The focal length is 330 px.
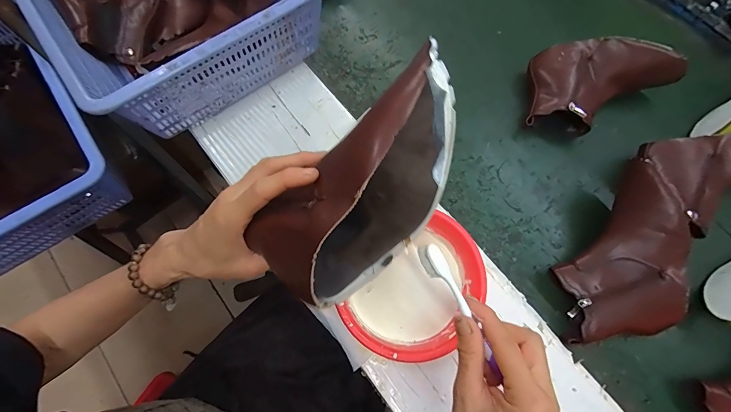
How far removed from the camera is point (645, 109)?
2.138 feet

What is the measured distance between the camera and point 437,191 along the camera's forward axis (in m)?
0.30

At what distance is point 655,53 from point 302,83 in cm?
62.0

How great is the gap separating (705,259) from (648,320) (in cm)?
19.9

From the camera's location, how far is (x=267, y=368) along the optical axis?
472 mm

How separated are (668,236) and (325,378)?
1.767 feet

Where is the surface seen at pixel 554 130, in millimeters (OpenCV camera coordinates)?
(354, -140, 624)

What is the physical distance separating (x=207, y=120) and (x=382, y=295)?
1.338ft

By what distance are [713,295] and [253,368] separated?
693 mm

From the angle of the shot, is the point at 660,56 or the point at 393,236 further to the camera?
the point at 660,56

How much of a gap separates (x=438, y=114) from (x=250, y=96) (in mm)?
401

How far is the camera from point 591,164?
23.75 inches

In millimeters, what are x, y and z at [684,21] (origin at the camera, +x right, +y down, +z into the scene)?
(709, -410, 740)

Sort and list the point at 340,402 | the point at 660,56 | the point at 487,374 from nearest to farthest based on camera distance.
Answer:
the point at 487,374
the point at 340,402
the point at 660,56

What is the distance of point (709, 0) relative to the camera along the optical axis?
706 mm

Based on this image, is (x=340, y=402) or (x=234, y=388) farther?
(x=340, y=402)

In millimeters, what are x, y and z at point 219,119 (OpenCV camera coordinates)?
(-253, -149, 576)

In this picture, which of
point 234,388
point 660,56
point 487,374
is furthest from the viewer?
point 660,56

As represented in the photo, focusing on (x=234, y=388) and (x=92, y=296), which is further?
(x=234, y=388)

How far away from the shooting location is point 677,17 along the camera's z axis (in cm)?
74.0

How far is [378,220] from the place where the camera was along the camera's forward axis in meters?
0.33

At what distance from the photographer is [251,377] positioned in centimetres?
45.4

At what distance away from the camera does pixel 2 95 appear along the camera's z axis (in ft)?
1.63
